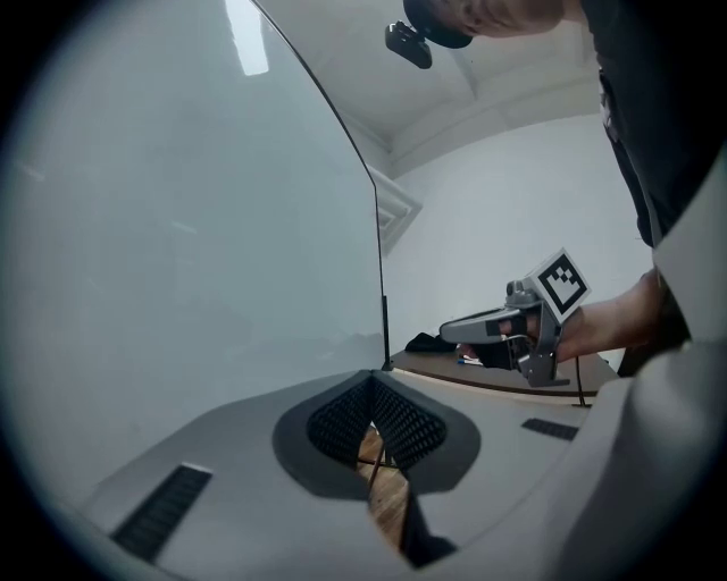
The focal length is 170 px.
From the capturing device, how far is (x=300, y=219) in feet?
0.89

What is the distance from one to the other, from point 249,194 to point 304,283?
0.16 m

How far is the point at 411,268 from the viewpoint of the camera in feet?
5.92

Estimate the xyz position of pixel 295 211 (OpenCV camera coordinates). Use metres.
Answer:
(-0.117, -0.129, 0.259)

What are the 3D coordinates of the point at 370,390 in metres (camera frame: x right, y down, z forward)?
(0.003, 0.064, 0.098)

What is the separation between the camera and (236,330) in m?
0.16

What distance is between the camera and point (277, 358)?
210 millimetres

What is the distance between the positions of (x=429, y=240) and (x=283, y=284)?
1693 mm

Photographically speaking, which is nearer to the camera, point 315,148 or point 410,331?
point 315,148

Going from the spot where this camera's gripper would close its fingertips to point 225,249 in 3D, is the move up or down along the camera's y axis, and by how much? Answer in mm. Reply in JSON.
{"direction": "up", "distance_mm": 96}

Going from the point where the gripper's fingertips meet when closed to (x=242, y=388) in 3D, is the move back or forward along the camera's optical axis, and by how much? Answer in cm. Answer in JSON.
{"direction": "forward", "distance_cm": 4.2}

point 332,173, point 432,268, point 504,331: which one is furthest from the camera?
point 432,268

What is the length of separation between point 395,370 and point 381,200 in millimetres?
1467

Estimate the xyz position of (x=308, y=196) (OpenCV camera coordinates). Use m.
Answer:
(-0.109, -0.174, 0.292)

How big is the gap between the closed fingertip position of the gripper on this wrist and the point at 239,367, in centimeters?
15.9

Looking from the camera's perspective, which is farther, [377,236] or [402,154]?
[402,154]

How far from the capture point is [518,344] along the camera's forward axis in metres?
0.16

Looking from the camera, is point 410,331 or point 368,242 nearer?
point 368,242

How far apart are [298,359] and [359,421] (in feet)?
0.63

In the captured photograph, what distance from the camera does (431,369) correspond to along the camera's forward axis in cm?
84.2

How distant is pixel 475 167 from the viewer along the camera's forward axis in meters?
1.28

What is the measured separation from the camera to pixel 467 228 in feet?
4.55

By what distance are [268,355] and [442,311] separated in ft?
5.32

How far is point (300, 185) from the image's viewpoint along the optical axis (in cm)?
26.9

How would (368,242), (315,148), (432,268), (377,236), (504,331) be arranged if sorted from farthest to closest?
(432,268)
(377,236)
(368,242)
(315,148)
(504,331)

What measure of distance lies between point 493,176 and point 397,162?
1.24 metres

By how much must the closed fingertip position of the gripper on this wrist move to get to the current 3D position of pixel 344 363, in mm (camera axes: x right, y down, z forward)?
(-61, 130, 287)
